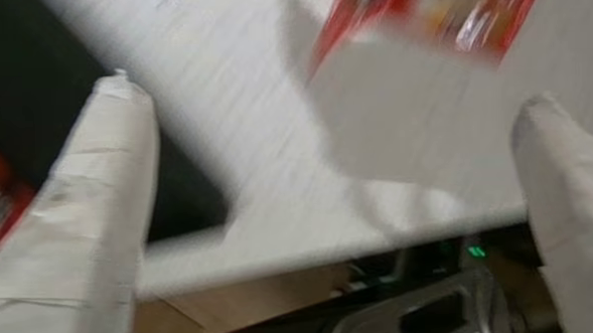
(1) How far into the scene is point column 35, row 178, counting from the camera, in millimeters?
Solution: 307 millimeters
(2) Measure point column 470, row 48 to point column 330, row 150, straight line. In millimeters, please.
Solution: 73 millimeters
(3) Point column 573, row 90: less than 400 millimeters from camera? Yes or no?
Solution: yes
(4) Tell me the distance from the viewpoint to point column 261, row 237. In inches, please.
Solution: 11.3 inches
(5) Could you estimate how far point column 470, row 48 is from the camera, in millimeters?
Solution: 180 millimeters
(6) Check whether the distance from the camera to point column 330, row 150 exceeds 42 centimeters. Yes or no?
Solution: no
